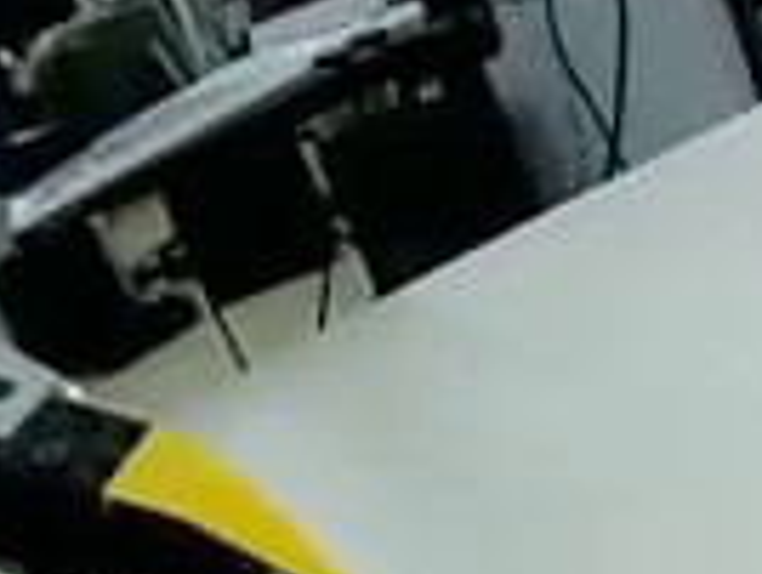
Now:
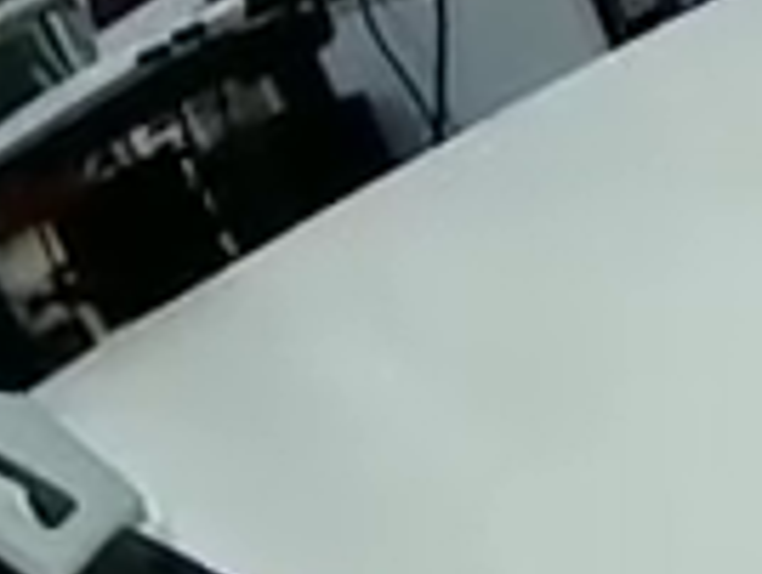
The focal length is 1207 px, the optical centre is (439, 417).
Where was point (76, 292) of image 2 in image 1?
[183, 267]
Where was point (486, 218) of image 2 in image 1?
[683, 264]
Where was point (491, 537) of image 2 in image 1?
out of view
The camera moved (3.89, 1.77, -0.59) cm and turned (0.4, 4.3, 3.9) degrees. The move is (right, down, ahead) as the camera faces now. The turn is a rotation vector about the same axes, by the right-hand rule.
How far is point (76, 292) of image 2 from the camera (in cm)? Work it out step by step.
In image 1: (183, 267)
Lens distortion: too large to triangulate
Depth ≈ 363.8 cm
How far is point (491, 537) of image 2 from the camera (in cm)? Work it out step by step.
In image 1: out of view, so can't triangulate
Depth ≈ 26.1 cm
